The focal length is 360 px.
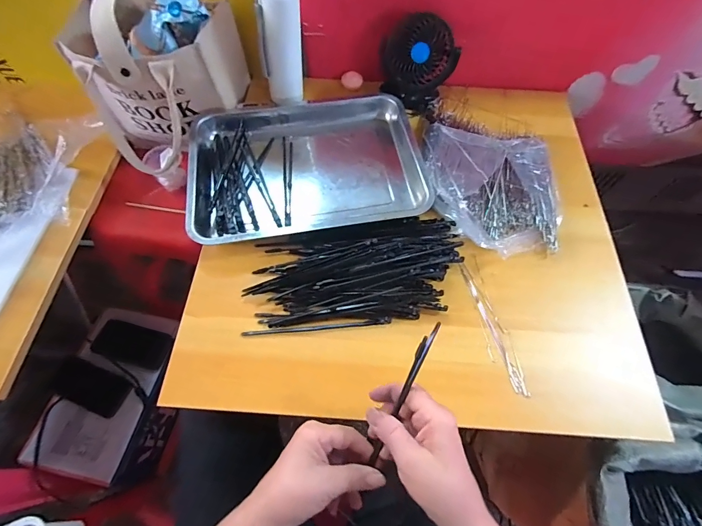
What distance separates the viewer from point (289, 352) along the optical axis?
44.9cm

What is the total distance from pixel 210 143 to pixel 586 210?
607 mm

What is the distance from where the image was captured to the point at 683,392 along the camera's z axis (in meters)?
0.563

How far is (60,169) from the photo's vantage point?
22.38 inches

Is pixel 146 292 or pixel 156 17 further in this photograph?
pixel 146 292

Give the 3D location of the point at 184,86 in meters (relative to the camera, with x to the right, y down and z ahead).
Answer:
(-0.254, -0.271, 0.546)

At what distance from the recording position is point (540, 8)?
563mm

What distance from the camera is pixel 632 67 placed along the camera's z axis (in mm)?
631

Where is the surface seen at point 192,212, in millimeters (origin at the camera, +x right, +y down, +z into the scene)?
(-221, -71, 497)

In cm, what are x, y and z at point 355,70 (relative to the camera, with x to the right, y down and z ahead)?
(0.9, -36.4, 67.3)

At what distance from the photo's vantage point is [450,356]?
45.0cm

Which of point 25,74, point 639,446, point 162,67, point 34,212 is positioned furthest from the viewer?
point 25,74

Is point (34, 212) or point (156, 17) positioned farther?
point (34, 212)

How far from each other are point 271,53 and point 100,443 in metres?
0.792

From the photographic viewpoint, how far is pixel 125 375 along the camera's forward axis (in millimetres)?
756

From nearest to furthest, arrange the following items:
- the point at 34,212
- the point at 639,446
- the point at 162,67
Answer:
the point at 639,446 → the point at 162,67 → the point at 34,212

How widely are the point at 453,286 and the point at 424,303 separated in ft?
0.170

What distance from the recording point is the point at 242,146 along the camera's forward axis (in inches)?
22.85

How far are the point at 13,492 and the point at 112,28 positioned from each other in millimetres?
798

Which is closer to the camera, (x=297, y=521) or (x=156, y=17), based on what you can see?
(x=297, y=521)

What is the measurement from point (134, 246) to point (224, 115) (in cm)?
29.8

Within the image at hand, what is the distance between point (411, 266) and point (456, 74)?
1.394 feet

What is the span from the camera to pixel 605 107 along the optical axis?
2.295 ft
